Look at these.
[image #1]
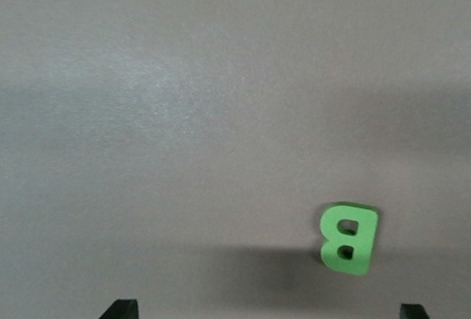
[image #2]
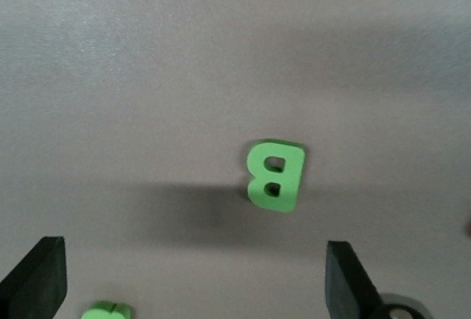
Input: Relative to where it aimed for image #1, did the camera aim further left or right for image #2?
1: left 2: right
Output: 2
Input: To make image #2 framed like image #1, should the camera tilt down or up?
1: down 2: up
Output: 2
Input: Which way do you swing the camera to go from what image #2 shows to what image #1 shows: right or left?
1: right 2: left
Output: 2
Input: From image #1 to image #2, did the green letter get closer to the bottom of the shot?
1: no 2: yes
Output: 1
